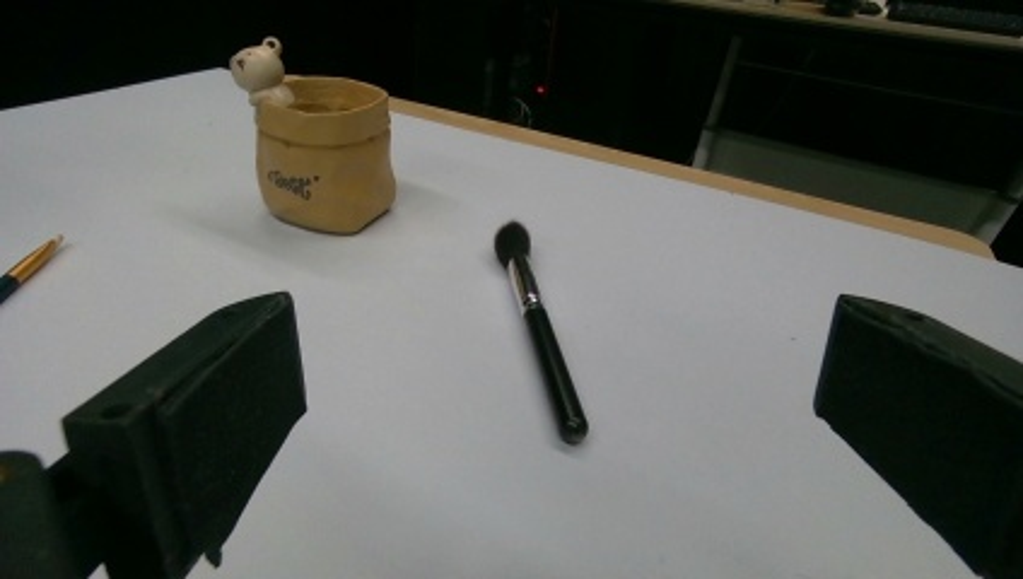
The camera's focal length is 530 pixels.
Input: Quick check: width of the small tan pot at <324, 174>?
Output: Roughly 7.7 cm.
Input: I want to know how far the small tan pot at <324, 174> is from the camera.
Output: 30.1 cm or so.
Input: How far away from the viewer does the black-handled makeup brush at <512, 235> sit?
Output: Maybe 29.9 cm.
